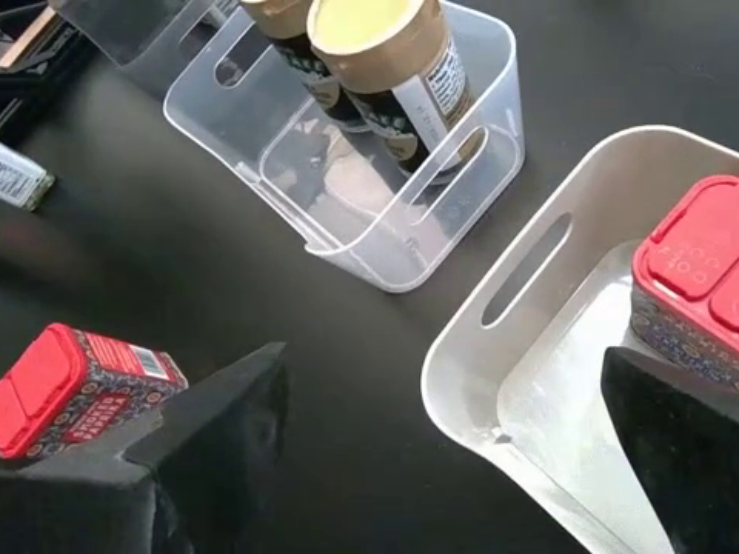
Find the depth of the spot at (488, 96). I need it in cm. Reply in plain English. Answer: Maybe 21.4 centimetres.
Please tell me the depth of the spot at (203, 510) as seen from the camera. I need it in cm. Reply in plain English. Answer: Depth: 7.3 centimetres.
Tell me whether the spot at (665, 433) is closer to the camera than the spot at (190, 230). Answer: Yes.
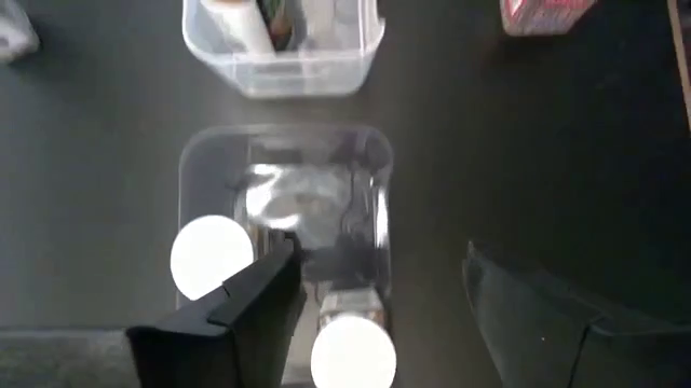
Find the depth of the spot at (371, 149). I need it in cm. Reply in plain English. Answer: Maybe 26.5 centimetres.
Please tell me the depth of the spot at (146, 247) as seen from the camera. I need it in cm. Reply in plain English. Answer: Depth: 30.0 centimetres.
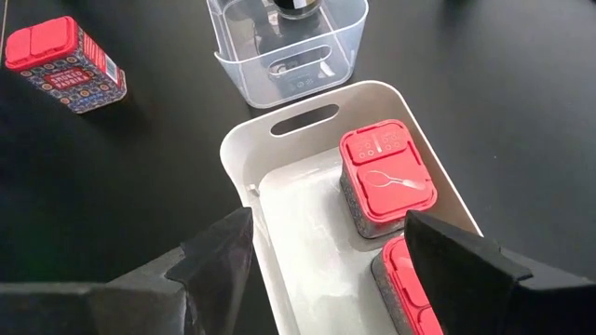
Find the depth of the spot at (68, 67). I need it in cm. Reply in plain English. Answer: Maybe 28.9 centimetres.
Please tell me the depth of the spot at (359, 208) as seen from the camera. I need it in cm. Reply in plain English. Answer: Depth: 20.4 centimetres.
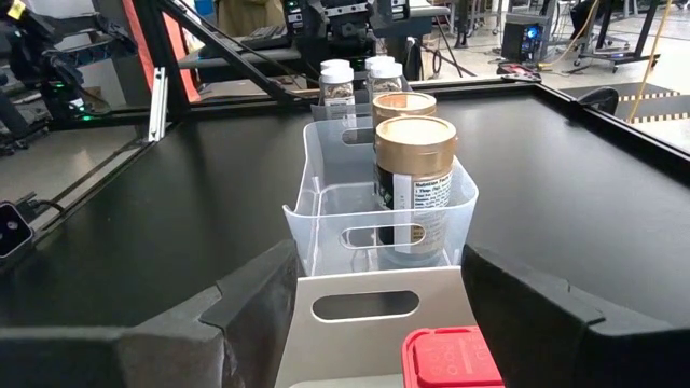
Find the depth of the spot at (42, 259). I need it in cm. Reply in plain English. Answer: Maybe 34.0 centimetres.
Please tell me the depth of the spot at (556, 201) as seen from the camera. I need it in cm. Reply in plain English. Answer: Depth: 37.3 centimetres.
